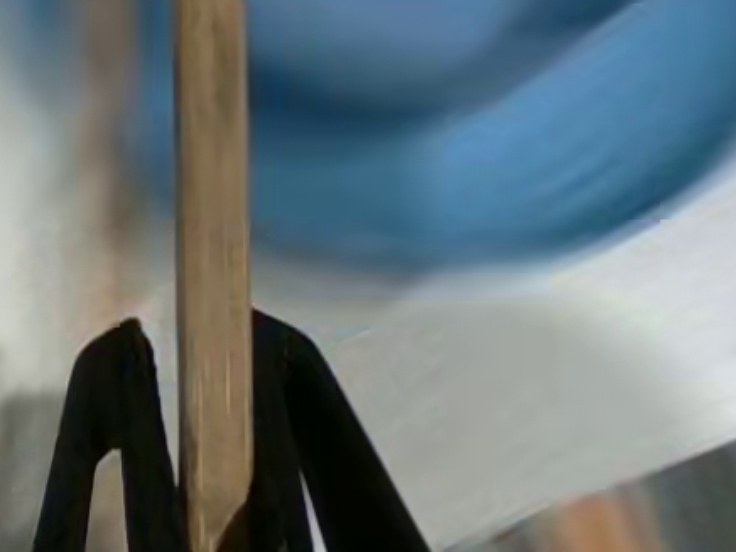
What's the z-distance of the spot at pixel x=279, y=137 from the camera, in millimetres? 263 mm
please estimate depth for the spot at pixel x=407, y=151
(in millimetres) 271 mm
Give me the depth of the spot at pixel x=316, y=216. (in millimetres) 258 mm
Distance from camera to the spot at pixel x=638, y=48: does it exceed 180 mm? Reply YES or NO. YES
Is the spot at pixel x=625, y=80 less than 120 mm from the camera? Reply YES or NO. NO
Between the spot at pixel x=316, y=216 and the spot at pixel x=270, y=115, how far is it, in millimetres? 27 mm
